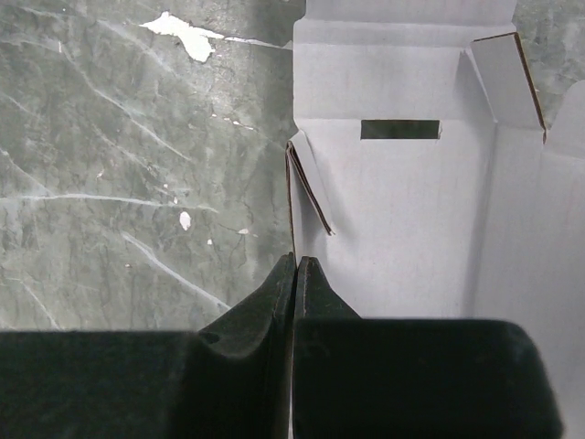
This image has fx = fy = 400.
camera range gap the spot at pixel column 124, row 124 over the spot at pixel column 344, row 213 (centimetres)	3
true distance the spot at pixel column 344, row 213 to the spot at pixel column 124, row 124 (centimetres)	11
camera range to the spot at pixel column 248, row 325 (centimetres)	8
nearer the camera, the spot at pixel column 206, row 264 or the spot at pixel column 452, row 214	spot at pixel column 452, row 214
